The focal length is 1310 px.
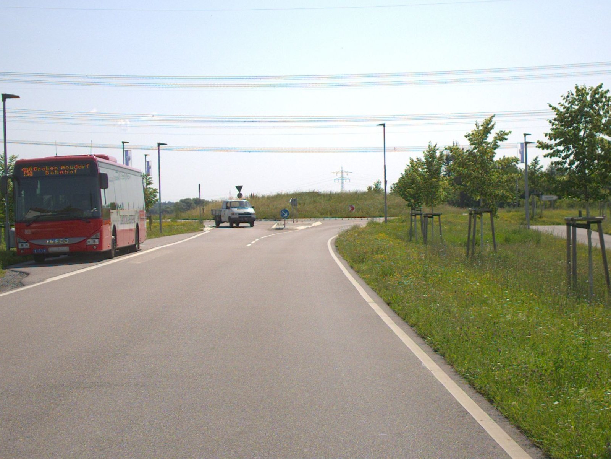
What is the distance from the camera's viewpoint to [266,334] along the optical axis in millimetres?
15468

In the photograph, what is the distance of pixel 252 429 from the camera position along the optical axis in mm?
9081

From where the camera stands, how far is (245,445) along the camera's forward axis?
8355mm

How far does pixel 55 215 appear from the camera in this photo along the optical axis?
36989 mm

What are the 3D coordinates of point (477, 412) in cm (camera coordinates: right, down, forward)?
(129, 135, 976)

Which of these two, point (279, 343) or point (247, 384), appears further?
point (279, 343)

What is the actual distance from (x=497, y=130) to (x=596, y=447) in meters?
30.7

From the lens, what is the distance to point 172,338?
14981 mm

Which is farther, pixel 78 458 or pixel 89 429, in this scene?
pixel 89 429

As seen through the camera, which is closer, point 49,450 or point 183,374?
point 49,450

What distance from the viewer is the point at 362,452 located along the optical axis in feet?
26.8

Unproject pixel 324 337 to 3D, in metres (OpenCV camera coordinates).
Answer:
(0.22, 1.24, 15.26)

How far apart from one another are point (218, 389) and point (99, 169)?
88.2ft

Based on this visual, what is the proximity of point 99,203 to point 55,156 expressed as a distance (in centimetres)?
195

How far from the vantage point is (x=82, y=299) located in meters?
20.8

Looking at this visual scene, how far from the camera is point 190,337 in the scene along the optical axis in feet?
49.2

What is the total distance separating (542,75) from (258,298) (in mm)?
12871

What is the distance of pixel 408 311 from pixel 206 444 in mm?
10646

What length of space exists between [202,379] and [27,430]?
2917 millimetres

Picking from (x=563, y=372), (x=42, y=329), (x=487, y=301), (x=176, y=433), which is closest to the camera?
(x=176, y=433)

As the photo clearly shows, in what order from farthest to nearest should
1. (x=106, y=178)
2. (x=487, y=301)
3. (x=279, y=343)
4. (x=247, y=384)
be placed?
1. (x=106, y=178)
2. (x=487, y=301)
3. (x=279, y=343)
4. (x=247, y=384)

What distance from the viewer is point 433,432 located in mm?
8846

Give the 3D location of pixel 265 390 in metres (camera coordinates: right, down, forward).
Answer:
(-0.33, 1.32, 10.83)
